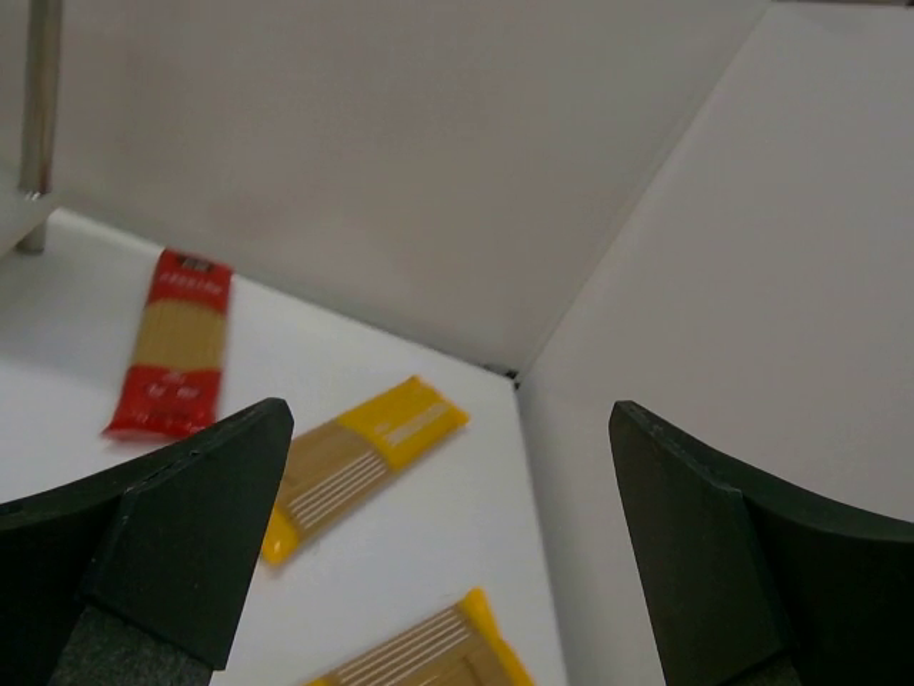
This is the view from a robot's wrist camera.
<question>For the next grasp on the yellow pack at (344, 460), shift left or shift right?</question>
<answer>left</answer>
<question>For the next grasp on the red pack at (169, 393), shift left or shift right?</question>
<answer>left</answer>
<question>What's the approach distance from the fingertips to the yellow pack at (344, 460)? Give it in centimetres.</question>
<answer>16.9</answer>
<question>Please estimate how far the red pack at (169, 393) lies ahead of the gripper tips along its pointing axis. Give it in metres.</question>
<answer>0.193</answer>
